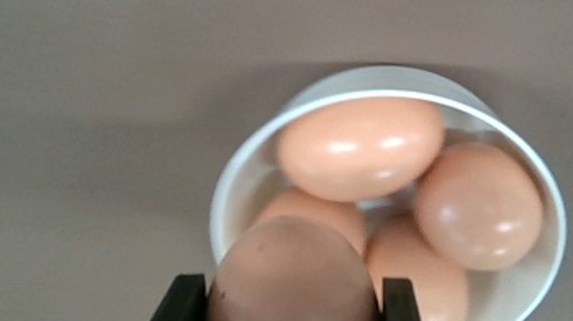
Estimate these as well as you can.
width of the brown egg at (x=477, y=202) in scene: 42mm
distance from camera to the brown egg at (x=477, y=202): 210mm
